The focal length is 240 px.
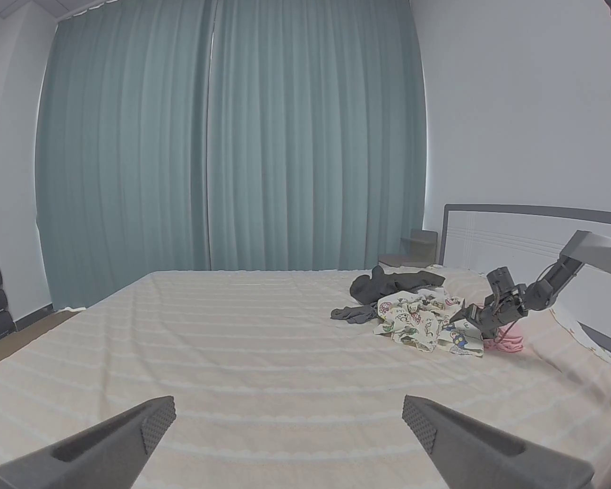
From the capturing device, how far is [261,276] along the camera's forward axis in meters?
1.366

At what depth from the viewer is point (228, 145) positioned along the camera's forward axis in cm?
164.6

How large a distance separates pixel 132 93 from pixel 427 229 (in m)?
2.541

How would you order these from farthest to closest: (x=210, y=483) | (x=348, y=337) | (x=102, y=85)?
(x=102, y=85), (x=348, y=337), (x=210, y=483)

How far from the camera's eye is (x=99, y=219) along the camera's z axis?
1.580 metres

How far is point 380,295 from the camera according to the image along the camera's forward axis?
2.806 feet

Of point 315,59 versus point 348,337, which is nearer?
point 348,337

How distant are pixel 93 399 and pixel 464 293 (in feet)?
4.003

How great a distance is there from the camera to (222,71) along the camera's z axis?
157.5cm

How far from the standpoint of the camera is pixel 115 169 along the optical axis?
1553 mm

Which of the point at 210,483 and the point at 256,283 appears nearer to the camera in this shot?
the point at 210,483

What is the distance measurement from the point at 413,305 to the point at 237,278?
926mm

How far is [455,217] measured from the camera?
1.488 metres

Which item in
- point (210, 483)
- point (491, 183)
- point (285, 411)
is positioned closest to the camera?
point (210, 483)

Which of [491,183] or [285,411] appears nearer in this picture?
[285,411]

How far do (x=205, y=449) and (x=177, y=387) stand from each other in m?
0.175

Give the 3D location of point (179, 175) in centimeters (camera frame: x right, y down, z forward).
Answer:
(-89.8, -51.8, 162.1)

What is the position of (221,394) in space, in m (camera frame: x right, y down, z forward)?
(-0.163, 0.289, 0.401)

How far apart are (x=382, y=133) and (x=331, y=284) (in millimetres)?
1302

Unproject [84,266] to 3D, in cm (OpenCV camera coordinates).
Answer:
(-187.5, 12.5, 160.6)

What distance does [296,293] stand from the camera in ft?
3.549

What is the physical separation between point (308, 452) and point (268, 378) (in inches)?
8.02

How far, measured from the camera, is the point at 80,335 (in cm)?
55.6
